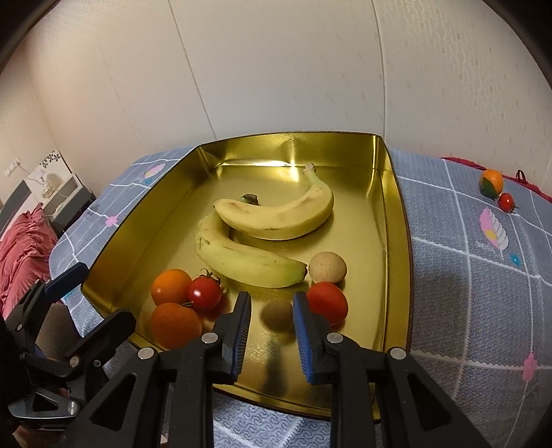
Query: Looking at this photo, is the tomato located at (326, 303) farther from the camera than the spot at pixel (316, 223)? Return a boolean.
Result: False
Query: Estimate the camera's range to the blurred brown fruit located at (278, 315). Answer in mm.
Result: The blurred brown fruit located at (278, 315) sits about 155 millimetres away.
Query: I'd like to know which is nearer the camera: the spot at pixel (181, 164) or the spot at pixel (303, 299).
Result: The spot at pixel (303, 299) is closer to the camera.
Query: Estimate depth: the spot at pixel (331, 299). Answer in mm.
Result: Close to 131 millimetres.
